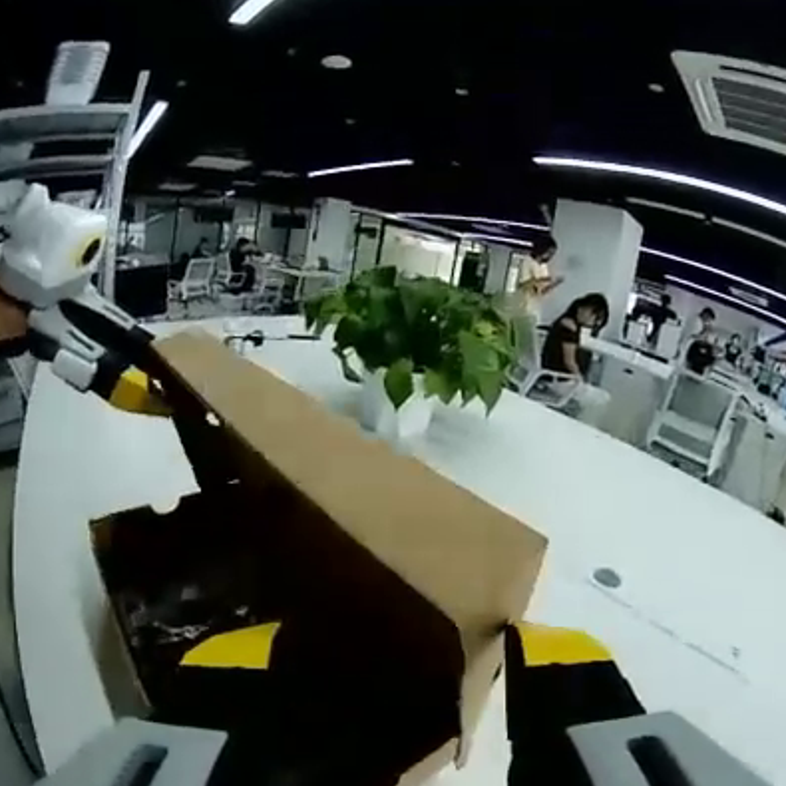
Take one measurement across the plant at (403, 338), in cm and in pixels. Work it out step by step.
True span ≈ 35.8 cm
Edge pixels: (305, 303), (503, 375)
Span in pixels = √((503 - 305)² + (375 - 303)²) = 211 px
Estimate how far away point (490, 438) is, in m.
0.826
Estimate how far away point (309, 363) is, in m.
1.116
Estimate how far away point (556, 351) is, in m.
2.635
